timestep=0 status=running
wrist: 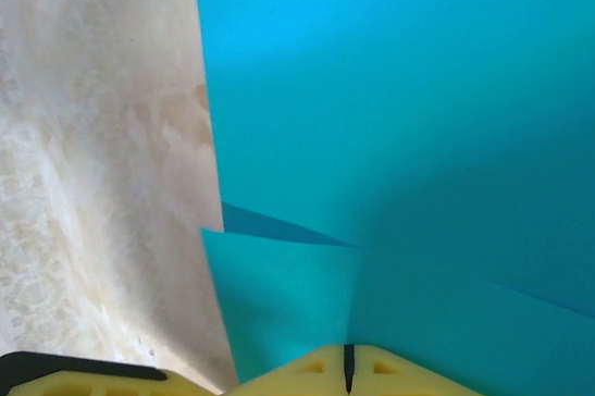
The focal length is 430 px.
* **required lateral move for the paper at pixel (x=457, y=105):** Right
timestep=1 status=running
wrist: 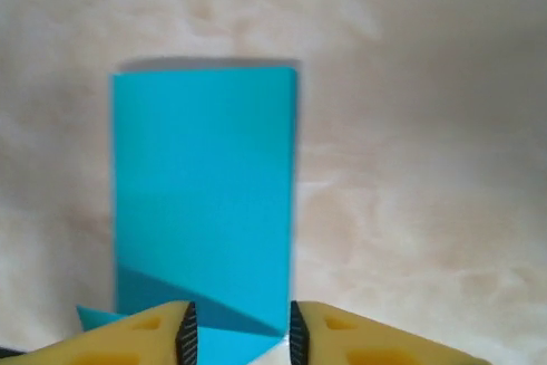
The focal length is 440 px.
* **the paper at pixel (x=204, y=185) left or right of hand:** Left
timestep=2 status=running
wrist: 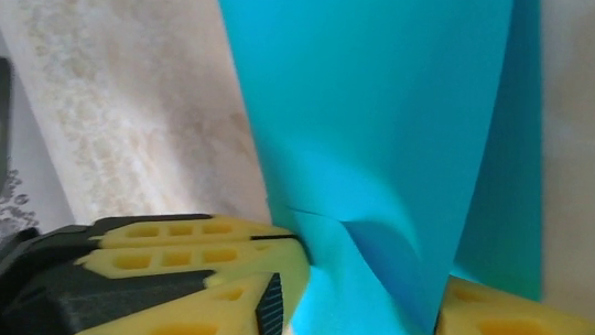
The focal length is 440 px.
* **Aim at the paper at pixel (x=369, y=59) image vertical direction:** Up
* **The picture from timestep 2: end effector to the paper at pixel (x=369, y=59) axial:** 2.6cm
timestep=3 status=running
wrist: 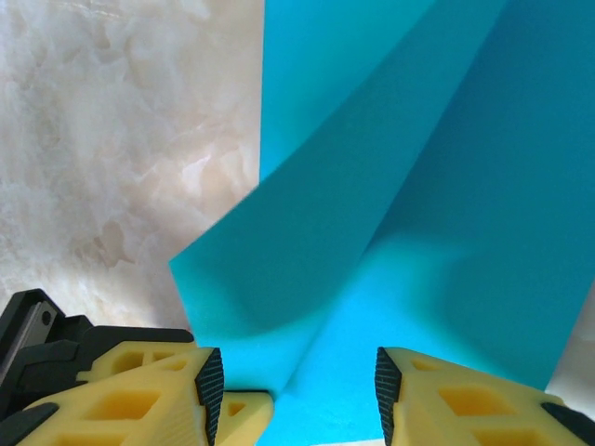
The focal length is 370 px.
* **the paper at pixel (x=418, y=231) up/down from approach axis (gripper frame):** Up by 2.7cm
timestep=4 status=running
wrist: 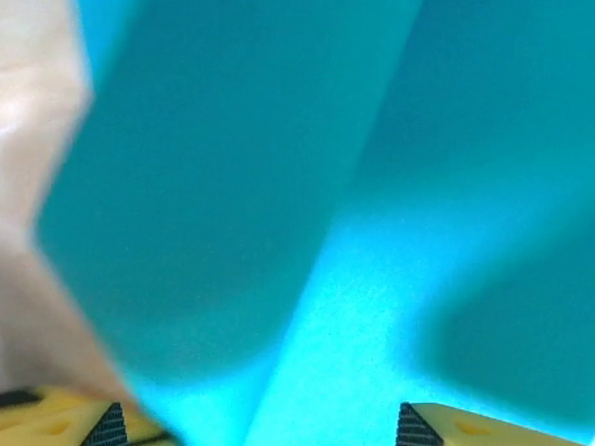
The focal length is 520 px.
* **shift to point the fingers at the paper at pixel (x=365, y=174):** Right by 1.7cm; up by 4.4cm
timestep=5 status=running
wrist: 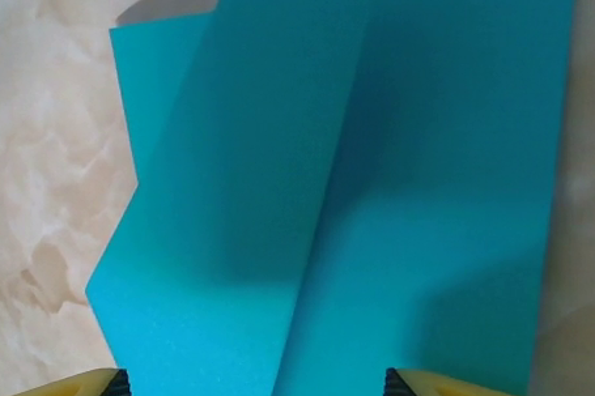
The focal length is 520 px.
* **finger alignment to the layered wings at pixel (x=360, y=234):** Right by 1.9cm; up by 2.5cm
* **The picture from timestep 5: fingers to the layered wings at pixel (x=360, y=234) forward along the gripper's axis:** 1.4cm
